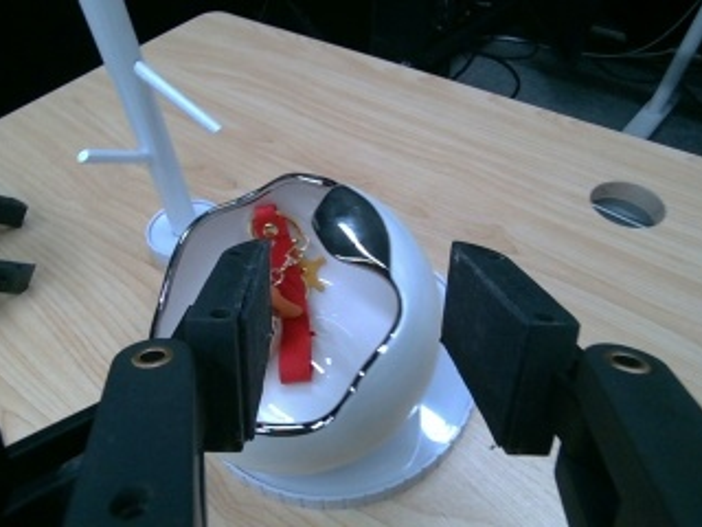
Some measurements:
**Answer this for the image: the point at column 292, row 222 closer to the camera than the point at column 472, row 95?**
Yes.

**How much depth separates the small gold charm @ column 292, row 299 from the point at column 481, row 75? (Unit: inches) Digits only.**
55.8

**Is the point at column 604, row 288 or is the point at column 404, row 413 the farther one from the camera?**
point at column 604, row 288

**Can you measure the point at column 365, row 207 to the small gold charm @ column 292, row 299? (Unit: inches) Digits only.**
3.3

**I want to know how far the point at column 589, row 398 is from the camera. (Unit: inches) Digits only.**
2.7

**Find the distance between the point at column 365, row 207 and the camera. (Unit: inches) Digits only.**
7.7

